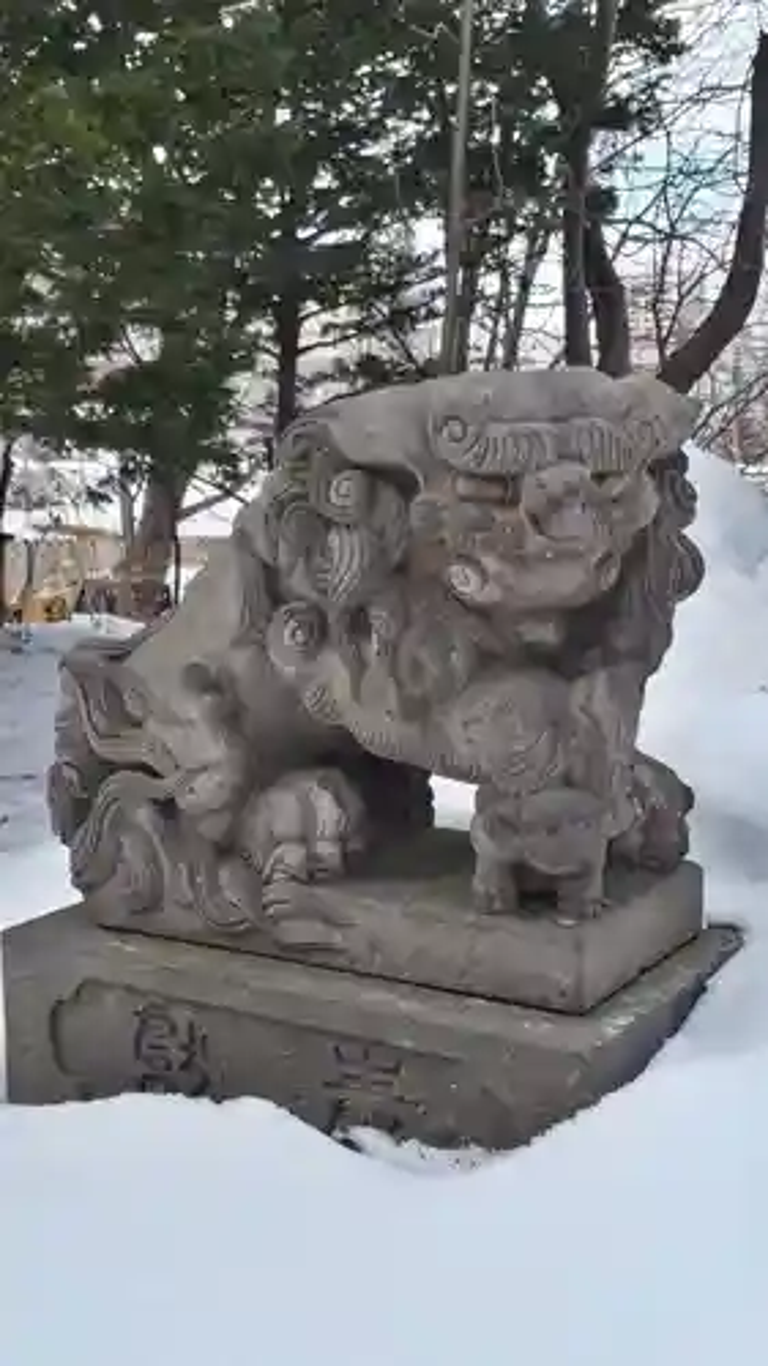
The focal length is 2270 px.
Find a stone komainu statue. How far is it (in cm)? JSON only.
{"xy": [400, 659], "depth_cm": 306.4}
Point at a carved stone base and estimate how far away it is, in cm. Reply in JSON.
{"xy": [457, 935], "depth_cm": 307.1}
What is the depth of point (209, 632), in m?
3.256
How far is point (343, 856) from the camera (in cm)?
323.6
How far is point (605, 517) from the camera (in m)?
2.942
